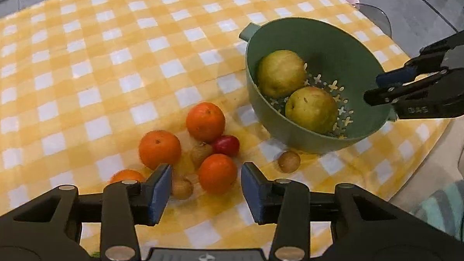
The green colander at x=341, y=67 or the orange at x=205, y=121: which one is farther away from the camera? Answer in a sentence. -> Between the green colander at x=341, y=67 and the orange at x=205, y=121, the more distant from the lens is the green colander.
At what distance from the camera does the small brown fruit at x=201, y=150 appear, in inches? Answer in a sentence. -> The distance from the camera to the small brown fruit at x=201, y=150 is 12.5 inches.
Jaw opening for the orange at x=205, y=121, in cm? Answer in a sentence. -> To grasp the orange at x=205, y=121, the gripper must open about 4.5 centimetres.
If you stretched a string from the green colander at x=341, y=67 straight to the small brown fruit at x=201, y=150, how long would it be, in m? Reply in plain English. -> Straight-line distance, the green colander at x=341, y=67 to the small brown fruit at x=201, y=150: 0.246 metres.
